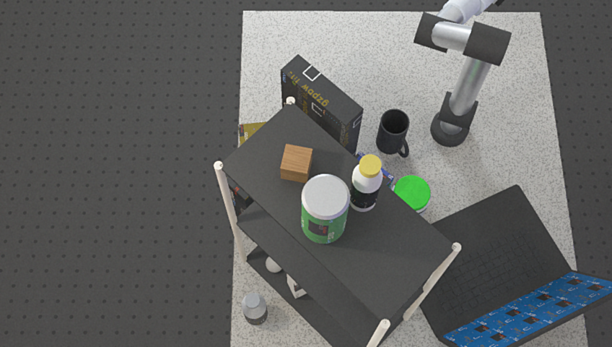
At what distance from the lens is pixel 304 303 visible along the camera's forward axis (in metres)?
1.593

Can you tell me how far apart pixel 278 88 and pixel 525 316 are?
0.797 metres

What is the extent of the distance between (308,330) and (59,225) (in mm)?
1385

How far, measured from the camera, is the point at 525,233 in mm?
1654

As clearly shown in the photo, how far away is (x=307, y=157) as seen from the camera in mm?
1082

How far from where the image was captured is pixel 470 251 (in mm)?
1638

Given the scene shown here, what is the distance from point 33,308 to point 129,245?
38.7 centimetres

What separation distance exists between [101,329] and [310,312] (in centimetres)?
116.9

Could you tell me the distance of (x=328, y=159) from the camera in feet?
3.694

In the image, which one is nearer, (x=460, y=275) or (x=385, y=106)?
(x=460, y=275)

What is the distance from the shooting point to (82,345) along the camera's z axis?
2.459m

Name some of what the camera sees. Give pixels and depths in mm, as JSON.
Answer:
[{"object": "bottle", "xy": [366, 183], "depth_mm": 995}, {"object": "block", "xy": [296, 163], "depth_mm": 1078}, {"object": "can", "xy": [325, 208], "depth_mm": 966}, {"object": "mug", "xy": [393, 125], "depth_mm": 1735}]

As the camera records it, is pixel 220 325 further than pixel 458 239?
Yes

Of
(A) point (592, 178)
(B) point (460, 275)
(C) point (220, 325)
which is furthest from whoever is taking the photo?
(A) point (592, 178)

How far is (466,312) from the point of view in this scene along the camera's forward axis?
5.203 ft

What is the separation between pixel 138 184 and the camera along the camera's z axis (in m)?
2.681

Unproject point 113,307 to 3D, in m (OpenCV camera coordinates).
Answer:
(-0.672, 0.468, 2.508)

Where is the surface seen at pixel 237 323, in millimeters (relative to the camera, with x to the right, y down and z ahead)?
(-152, 331, 1585)
